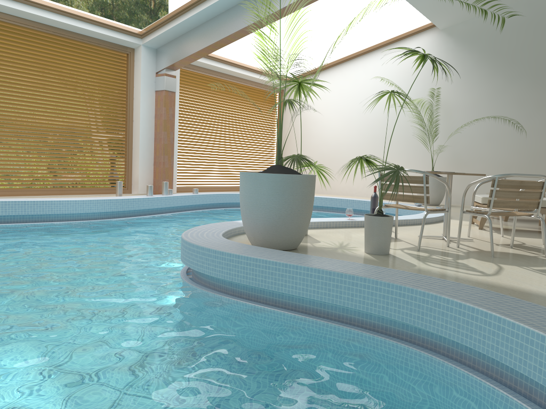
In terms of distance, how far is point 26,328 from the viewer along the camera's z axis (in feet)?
8.63

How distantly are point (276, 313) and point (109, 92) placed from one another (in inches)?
313

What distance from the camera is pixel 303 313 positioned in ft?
10.1

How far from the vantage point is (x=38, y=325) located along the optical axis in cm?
268

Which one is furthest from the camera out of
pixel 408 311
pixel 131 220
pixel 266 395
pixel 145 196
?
pixel 145 196

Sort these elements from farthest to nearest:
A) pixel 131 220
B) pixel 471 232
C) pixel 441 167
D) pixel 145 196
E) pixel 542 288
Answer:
pixel 441 167 → pixel 145 196 → pixel 131 220 → pixel 471 232 → pixel 542 288

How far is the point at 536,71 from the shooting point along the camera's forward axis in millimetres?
10140

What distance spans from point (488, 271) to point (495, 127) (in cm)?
829

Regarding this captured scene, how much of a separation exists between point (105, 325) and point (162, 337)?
40 centimetres

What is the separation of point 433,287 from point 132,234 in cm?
449

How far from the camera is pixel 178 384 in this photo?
204cm

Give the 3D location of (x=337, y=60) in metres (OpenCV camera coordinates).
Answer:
(1.75, -3.91, 12.80)

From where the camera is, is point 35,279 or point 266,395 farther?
point 35,279

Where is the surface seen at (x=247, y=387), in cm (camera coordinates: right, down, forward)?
(-11, 79, 204)

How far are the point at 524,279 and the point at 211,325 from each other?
2147 mm

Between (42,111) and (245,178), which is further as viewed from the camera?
(42,111)

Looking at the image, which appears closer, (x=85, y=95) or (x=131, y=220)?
(x=131, y=220)

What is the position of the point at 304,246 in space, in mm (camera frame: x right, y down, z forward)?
(278, 378, 4220)

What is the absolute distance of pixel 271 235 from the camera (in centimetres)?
386

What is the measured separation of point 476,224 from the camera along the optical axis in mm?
6831

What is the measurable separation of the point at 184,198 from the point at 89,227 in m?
2.71

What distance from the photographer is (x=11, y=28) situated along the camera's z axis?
8.02 m

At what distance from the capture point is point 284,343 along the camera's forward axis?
2.57m
